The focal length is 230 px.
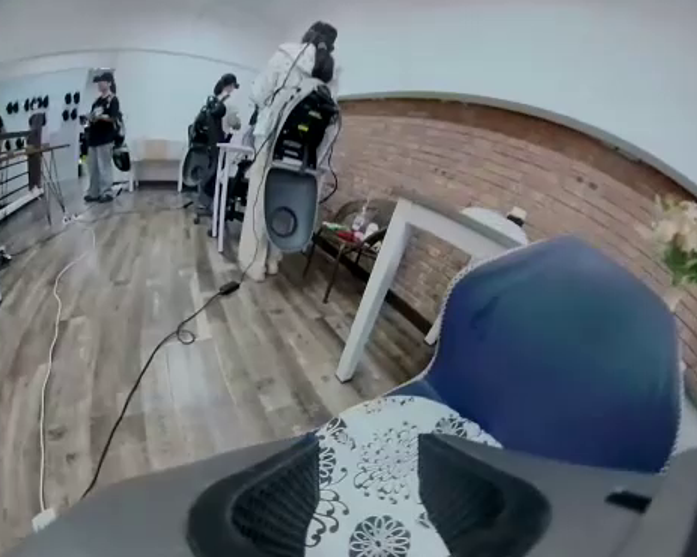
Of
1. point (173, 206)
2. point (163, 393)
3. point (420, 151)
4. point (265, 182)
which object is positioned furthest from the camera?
point (173, 206)

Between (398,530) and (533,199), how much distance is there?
4.444 feet

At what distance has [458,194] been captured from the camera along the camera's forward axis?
1.25 m

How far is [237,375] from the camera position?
77.1 centimetres

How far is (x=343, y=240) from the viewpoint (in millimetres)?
1317

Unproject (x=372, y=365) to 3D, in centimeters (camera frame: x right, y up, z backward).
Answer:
(11.4, -41.5, -103.2)

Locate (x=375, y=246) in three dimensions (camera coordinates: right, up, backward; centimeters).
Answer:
(15.7, 19.2, -134.0)

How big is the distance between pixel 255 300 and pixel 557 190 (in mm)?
1653

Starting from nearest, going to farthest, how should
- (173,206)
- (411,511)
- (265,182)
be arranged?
(411,511) → (265,182) → (173,206)

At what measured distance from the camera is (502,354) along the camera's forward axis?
0.32 m

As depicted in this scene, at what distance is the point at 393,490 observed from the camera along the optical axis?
0.674 feet

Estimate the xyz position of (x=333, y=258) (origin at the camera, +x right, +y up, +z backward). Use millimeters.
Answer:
(-137, 187, -2099)

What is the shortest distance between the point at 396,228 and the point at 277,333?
0.74 m

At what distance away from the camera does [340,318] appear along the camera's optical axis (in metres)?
1.31

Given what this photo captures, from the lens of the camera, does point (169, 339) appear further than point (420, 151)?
No

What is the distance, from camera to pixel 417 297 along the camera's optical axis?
147.7 cm

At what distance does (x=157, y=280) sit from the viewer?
111.9 centimetres

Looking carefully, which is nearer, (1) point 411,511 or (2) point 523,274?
(1) point 411,511

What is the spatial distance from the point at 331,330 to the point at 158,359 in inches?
31.71

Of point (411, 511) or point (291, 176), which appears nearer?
point (411, 511)

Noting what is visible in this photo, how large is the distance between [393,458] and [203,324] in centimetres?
101.6

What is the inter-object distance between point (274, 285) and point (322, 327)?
46.2 centimetres

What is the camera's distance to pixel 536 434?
25.0cm
